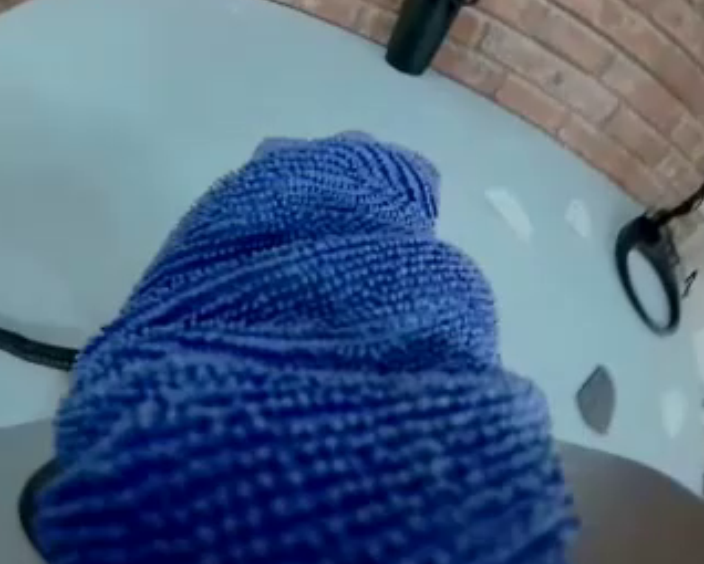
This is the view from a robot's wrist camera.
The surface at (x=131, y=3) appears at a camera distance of 328 millimeters.
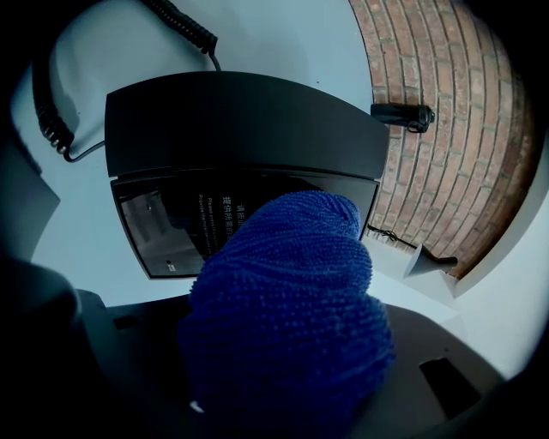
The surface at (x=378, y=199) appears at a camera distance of 517 millimeters.
